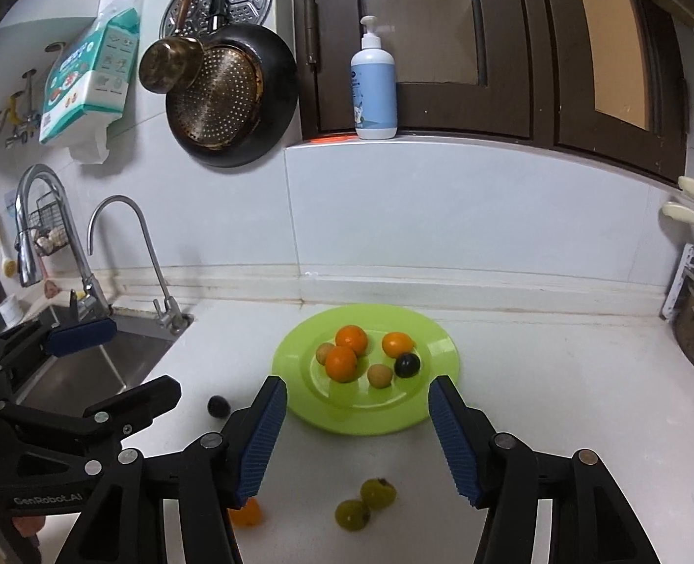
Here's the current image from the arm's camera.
Estimate the distance between the camera and the spot at pixel (489, 120). roughly 376 millimeters
The spot at pixel (170, 527) is it farther from camera than the spot at pixel (244, 325)? no
How far off is the spot at pixel (285, 321) from whoever took this picture? roughly 457 millimeters
How long would a straight line from the spot at pixel (285, 321) to the spot at pixel (244, 325) be? roughly 66 millimeters
Looking at this photo, what's the depth of the spot at pixel (591, 176)? roughly 314 millimeters
The spot at pixel (489, 120) and the spot at pixel (227, 250): distance? roughly 479 millimeters
Q: distance between the spot at pixel (170, 527) and the spot at pixel (591, 176)? roughly 658 millimeters
